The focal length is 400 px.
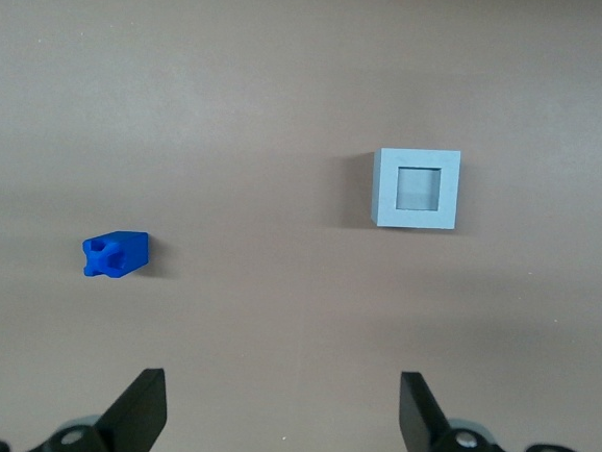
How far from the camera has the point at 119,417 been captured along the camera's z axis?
10.8 cm

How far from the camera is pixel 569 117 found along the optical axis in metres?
0.514

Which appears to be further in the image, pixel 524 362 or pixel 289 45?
pixel 524 362

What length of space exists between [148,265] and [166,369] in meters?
0.158

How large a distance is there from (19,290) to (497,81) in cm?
72.7

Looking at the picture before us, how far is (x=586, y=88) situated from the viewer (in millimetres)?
509

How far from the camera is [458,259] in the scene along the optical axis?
0.548 m

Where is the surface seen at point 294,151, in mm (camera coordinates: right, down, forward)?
(-9, -100, 542)

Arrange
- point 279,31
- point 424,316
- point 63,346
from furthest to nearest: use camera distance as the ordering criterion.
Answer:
point 63,346 > point 424,316 > point 279,31

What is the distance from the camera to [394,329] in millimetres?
566

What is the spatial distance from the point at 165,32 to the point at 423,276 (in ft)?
1.561

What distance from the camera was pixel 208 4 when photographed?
524mm

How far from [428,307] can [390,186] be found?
7.98 inches

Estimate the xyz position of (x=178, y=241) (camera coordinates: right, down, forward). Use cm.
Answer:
(-17.1, 2.1, 56.8)

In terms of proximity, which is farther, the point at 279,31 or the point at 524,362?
the point at 524,362

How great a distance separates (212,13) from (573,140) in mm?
502

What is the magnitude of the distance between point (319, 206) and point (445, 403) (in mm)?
345

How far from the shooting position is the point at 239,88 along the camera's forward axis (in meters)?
0.535

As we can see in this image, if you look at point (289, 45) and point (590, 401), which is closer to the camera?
point (289, 45)

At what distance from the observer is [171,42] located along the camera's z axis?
533 mm

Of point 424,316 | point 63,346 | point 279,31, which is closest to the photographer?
point 279,31

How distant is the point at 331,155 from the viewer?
53.9cm

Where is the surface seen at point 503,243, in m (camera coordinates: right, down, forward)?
(0.279, 0.024, 0.541)
